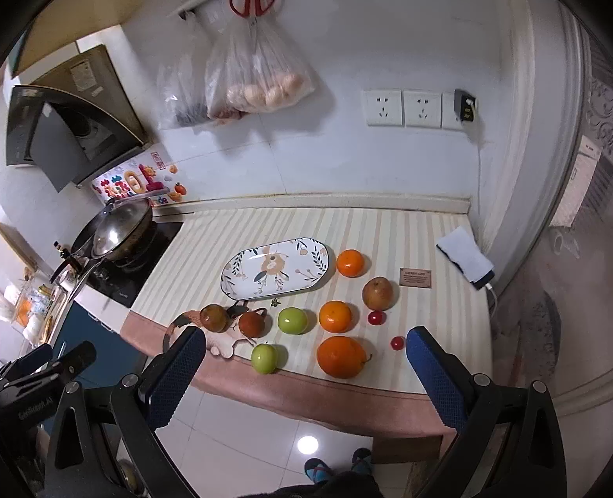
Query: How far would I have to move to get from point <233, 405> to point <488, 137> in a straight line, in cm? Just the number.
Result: 151.7
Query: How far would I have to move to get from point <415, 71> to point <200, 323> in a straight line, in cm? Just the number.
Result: 75.6
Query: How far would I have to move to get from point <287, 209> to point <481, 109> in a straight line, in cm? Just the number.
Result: 62.5
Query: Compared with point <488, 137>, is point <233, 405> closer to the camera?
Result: Nope.
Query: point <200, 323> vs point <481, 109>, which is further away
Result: point <200, 323>
